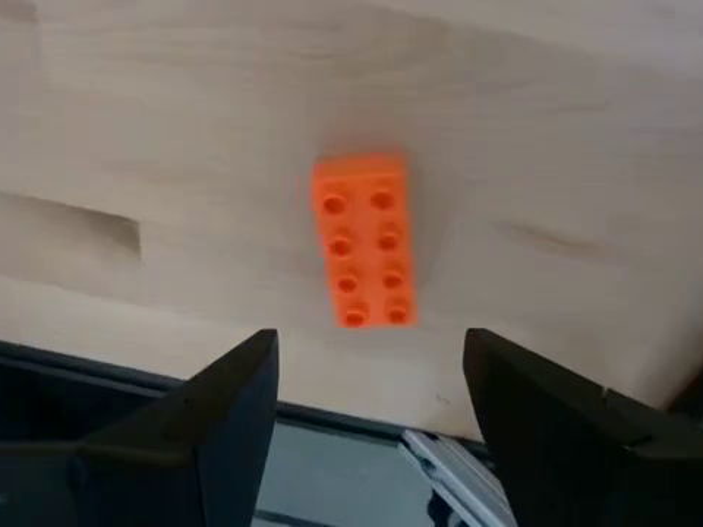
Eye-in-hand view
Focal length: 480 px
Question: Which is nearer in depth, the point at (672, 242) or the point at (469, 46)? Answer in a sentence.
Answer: In this photo, of the point at (672, 242) and the point at (469, 46), the one closer to the camera is the point at (469, 46).

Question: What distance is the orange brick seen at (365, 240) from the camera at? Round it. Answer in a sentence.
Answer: Seen from the camera, the orange brick seen at (365, 240) lies at a depth of 6 inches.

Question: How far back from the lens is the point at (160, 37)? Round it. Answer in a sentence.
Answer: Relative to the camera, the point at (160, 37) sits at a depth of 6 inches.

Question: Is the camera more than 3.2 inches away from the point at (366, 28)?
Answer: yes

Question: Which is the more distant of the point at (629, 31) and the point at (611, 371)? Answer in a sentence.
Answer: When the point at (629, 31) and the point at (611, 371) are compared by camera distance, the farther is the point at (611, 371).

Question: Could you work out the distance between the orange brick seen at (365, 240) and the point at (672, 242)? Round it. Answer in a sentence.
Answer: The point at (672, 242) lies at a distance from the orange brick seen at (365, 240) of about 4 inches.

